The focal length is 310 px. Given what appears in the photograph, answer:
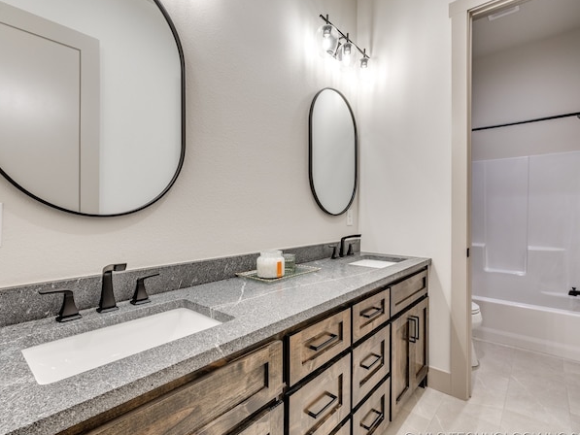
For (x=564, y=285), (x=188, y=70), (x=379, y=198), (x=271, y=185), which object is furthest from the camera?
(x=564, y=285)

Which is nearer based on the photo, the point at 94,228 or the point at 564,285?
the point at 94,228

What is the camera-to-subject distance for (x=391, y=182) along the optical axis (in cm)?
218

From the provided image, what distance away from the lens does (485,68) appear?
3.18 meters

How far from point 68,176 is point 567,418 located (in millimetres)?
2546

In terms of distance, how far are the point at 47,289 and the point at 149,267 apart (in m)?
0.30

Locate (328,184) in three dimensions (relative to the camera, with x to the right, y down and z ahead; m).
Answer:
(0.25, -0.21, 2.04)

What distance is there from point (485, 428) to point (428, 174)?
4.65 ft

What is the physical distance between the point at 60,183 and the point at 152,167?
0.95 ft

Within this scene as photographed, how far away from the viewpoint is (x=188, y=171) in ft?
4.23

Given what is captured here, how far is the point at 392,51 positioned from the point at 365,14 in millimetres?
404

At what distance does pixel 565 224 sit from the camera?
278cm

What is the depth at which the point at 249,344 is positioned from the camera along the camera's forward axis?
0.78 metres

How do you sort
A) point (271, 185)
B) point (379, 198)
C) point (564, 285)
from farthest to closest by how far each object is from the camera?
point (564, 285)
point (379, 198)
point (271, 185)

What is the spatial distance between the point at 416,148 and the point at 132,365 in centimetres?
198

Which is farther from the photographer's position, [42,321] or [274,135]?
[274,135]

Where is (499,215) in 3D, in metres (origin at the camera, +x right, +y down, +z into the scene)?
(2.11, -0.02, 3.14)

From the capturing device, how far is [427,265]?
195cm

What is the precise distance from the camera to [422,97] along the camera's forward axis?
203 centimetres

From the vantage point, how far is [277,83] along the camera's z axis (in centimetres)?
168

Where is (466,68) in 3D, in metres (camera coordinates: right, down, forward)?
(1.04, -0.88, 1.85)

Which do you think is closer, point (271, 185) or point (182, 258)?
point (182, 258)

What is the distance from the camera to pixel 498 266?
10.3 ft
